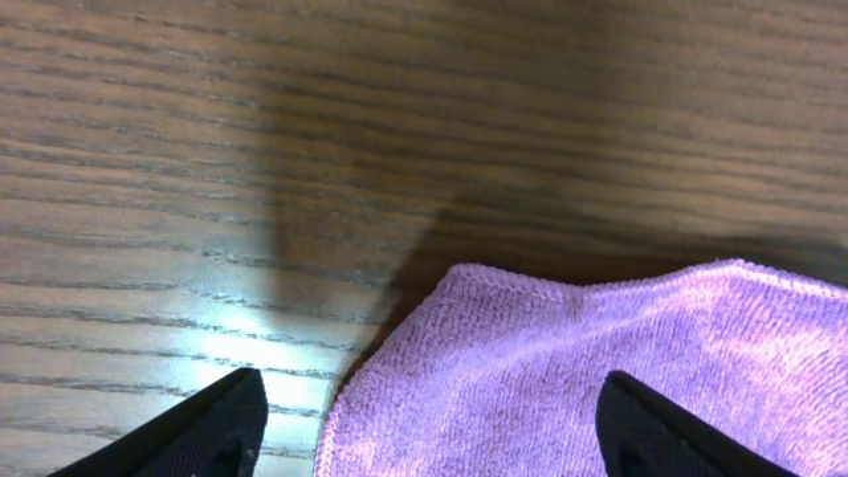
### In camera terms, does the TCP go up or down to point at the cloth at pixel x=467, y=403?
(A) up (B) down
B

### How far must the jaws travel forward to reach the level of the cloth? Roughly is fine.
3 cm

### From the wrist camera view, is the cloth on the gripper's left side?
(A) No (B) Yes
A

